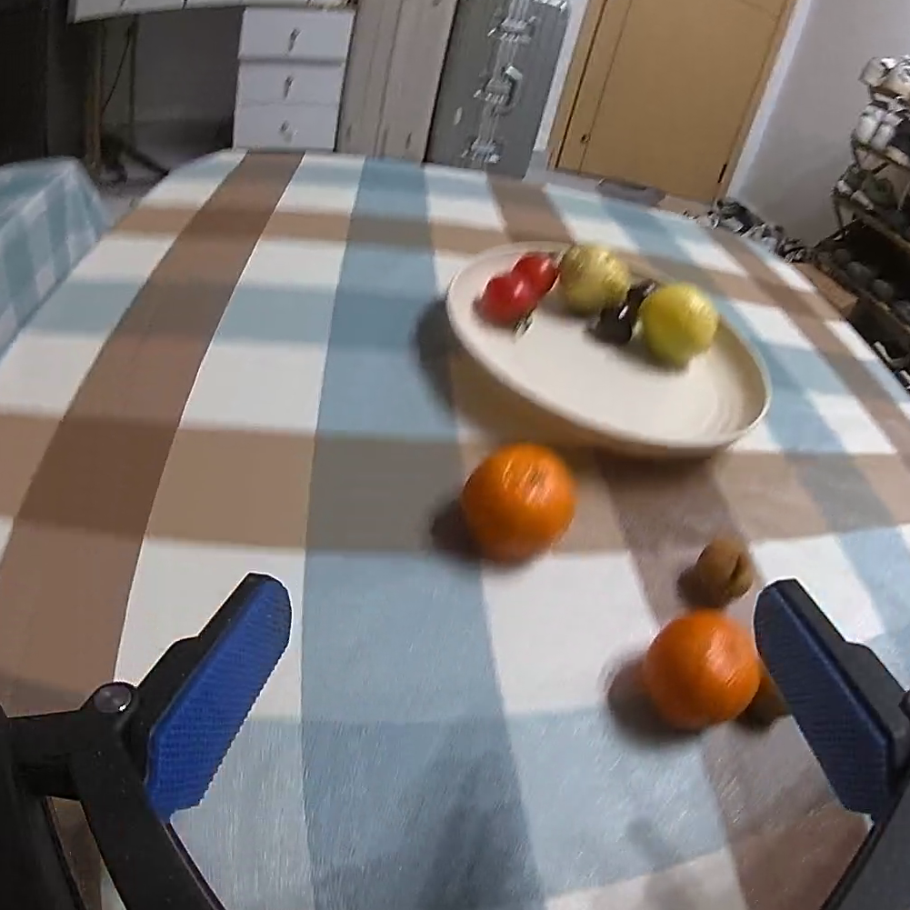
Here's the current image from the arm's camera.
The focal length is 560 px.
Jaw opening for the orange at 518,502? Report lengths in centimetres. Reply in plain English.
Edge to edge, the orange at 518,502 spans 4.9 centimeters.
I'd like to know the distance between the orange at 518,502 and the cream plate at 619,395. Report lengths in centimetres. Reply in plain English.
A straight line from the orange at 518,502 to the cream plate at 619,395 would be 15.3 centimeters long.
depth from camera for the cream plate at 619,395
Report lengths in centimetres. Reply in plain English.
The distance from the camera to the cream plate at 619,395 comes out to 35.7 centimeters.
